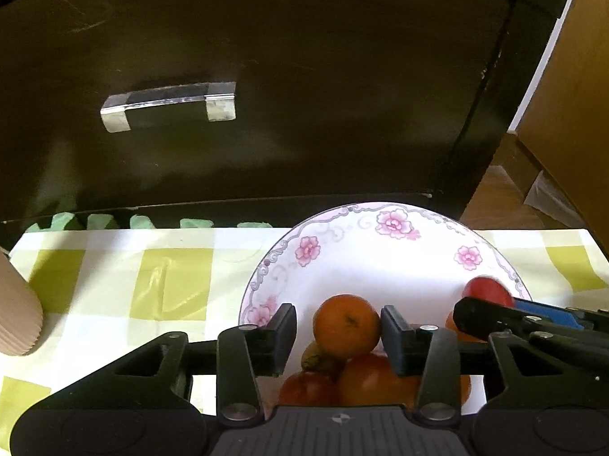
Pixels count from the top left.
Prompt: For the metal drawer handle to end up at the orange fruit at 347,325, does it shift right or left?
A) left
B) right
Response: B) right

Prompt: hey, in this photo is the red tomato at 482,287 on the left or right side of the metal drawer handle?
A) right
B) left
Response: A) right

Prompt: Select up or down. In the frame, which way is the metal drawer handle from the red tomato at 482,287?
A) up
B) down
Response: A) up

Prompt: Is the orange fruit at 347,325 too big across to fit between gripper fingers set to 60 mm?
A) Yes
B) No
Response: B) No

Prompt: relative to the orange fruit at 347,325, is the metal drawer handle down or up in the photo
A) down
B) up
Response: B) up

